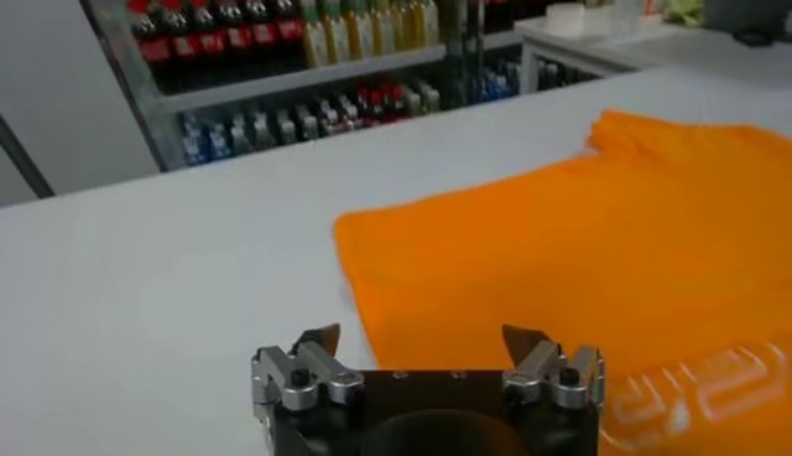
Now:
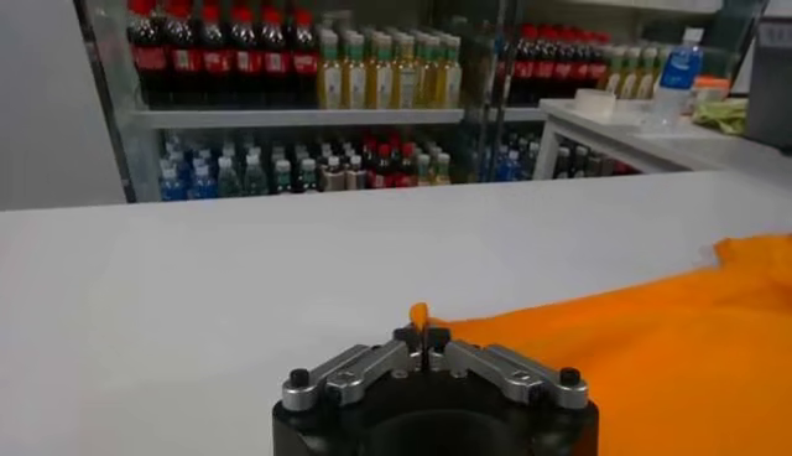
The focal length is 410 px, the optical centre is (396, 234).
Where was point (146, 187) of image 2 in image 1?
[174, 164]
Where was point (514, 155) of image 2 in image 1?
[501, 81]
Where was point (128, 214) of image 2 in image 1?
[170, 179]
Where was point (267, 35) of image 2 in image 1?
[252, 8]
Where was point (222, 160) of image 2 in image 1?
[234, 130]
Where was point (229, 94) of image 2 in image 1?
[229, 70]
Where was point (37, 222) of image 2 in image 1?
[112, 193]
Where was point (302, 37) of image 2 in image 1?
[283, 5]
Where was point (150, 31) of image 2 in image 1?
[150, 25]
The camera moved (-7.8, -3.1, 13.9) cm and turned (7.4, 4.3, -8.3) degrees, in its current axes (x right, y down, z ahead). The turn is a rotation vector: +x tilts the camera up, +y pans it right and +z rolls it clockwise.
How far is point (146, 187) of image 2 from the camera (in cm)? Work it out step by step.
Match in image 1: (174, 164)
Lens distortion: small
Corrected for the turn = (174, 164) rotated by (-7.4, -4.3, 8.3) degrees = (146, 181)
Parallax in y = 181 - 187 = -6 px, too small to triangulate
Estimated depth: about 103.8 cm
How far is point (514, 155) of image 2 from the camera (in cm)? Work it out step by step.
Match in image 1: (501, 81)
Lens distortion: small
Corrected for the turn = (501, 81) rotated by (-7.4, -4.3, 8.3) degrees = (482, 154)
Parallax in x = 482 - 514 = -32 px
Pixels from centre = 482 - 396 = 86 px
Depth = (focal length * move right - pixels from centre * move ahead) / parallax = (410 * (-7.8) - 86 * 13.9) / (-32) = (-3198 - 1195.4) / (-32) = -4393.4 / (-32) = 137.3 cm
